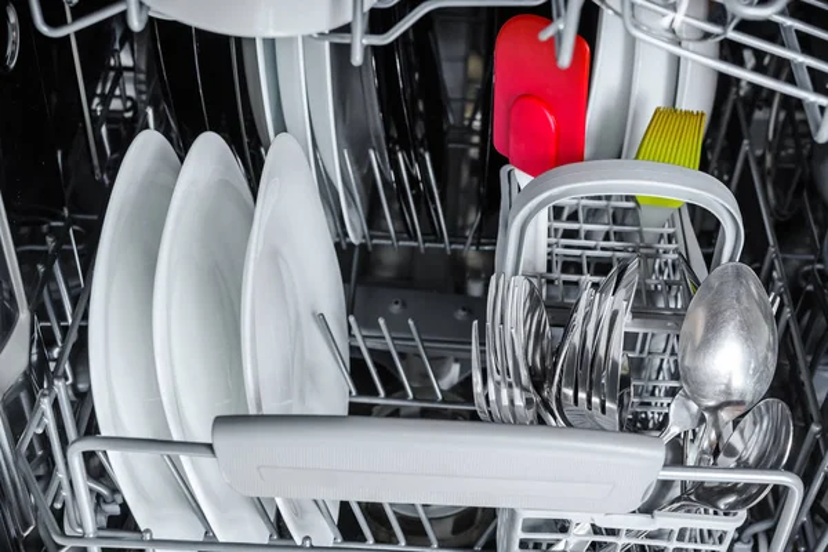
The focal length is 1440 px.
**Question:** Work out how far the red plastic spatula near [538, 98] is from the camera's viewpoint. Use m.
**Answer:** 0.791 metres

**Question:** Is the stacked white plate near [214, 322] nearer than 0.36 metres to the camera or not?
**Answer:** no

**Question:** Between the yellow silicone brush near [669, 149] and the spot at [736, 417], how far is it? Use m.
**Answer:** 0.159 metres

**Question:** What's the distance from my viewpoint to the silver spoon near [726, 349]? Use m.
**Answer:** 0.703 metres

**Question:** In this picture, how far from the camera is the yellow silicone brush near [669, 149]? Use m.
**Answer:** 0.790 metres

**Question:** Compute the depth of the white plate near [133, 334] in camera coordinates. Use m.
**Answer:** 0.739 metres

**Question:** I want to know how far the spot at [610, 378] is from the camera. Use m.
**Answer:** 0.703 metres

